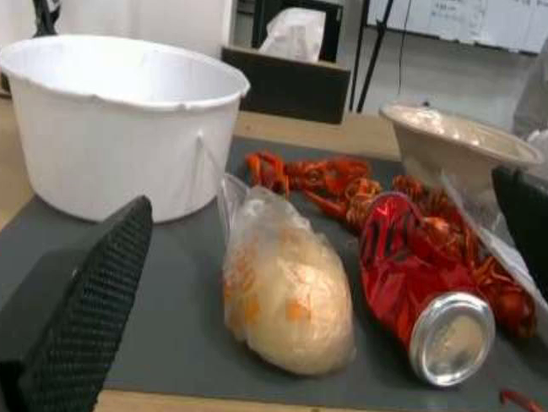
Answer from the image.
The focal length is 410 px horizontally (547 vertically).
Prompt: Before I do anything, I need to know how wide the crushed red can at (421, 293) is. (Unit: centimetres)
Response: 7 centimetres

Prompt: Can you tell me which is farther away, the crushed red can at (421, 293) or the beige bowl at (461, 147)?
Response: The beige bowl

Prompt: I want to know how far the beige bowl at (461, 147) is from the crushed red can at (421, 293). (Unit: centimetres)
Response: 26 centimetres

